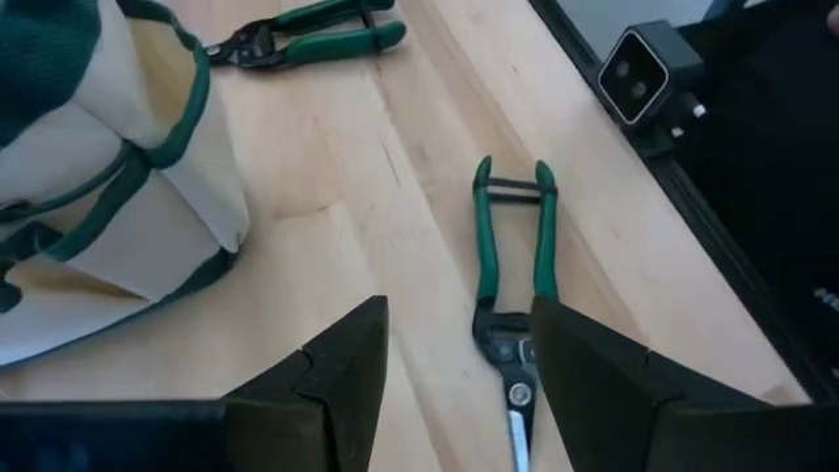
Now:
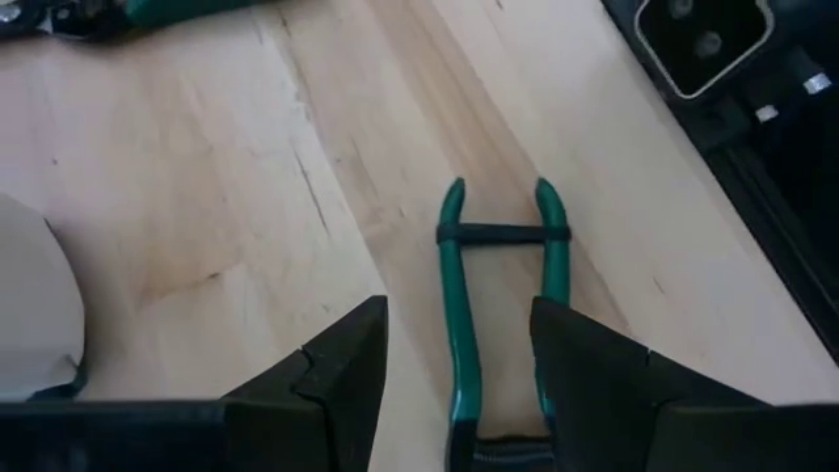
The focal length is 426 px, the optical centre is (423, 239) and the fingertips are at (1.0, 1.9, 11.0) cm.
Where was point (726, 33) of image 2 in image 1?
[648, 83]
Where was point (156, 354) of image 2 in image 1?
[282, 253]
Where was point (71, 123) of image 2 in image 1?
[239, 115]
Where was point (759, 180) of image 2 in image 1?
[680, 177]
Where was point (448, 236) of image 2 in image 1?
[481, 185]
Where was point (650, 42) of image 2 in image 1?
[607, 91]
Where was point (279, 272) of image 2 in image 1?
[367, 209]
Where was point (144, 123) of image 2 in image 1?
[285, 118]
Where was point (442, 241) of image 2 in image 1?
[476, 189]
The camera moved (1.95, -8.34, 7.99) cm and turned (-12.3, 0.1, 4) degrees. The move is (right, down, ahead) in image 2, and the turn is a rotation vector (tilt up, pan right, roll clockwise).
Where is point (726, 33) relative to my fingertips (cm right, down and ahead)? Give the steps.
Match in image 1: (648, 83)
Lens distortion: small
With the camera's turn undone = (648, 83) rotated by (12.3, -0.1, -4) degrees = (657, -49)
Parallax in y = -49 − 33 = -82 px
Pixels from centre = -49 − 239 = -288 px
Depth = (focal length × move down − pixels from centre × move ahead) / parallax = (426 × (-8.34) − (-288) × 7.99) / (-82) = (-3552.84 − (-2301.12)) / (-82) = -1251.72 / (-82) = 15.3 cm
Right of the camera ≈ 11.1 cm
Down from the camera ≈ -7.5 cm
Offset = (right, down, depth) − fingertips = (11.1, -7.5, 15.3) − (1.0, 1.9, 11.0) = (10.1, -9.4, 4.3) cm
If I closed now, would that point be between the fingertips? no
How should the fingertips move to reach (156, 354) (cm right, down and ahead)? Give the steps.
Match in image 1: (282, 253)
Lens distortion: small
With the camera's turn undone = (282, 253) rotated by (12.3, -0.1, -4) degrees = (277, 171)
Parallax in y = 171 − 354 = -183 px
Pixels from centre = 171 − 239 = -68 px
Depth = (focal length × move down − pixels from centre × move ahead) / parallax = (426 × (-8.34) − (-68) × 7.99) / (-183) = (-3552.84 − (-543.32)) / (-183) = -3009.52 / (-183) = 16.4 cm
Right of the camera = (x − centre x) × depth / focal length = (156 − 423) × 16.4 / 426 = -10.3 cm
Down from the camera = (y − centre y) × depth / focal length = (354 − 239) × 16.4 / 426 = 4.4 cm
Offset = (right, down, depth) − fingertips = (-10.3, 4.4, 16.4) − (1.0, 1.9, 11.0) = (-11.3, 2.5, 5.4) cm
If I closed now, would that point be between the fingertips? no
